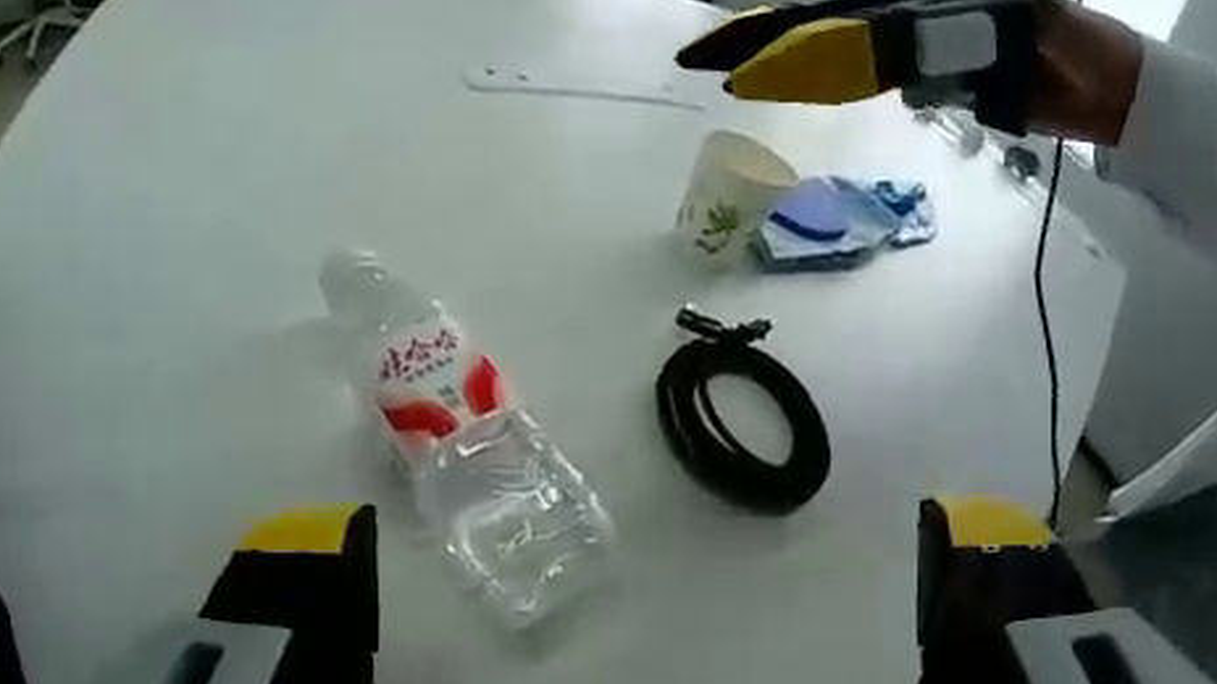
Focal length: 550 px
### Could you tell me the width of the white paper cup?
~5.9 cm

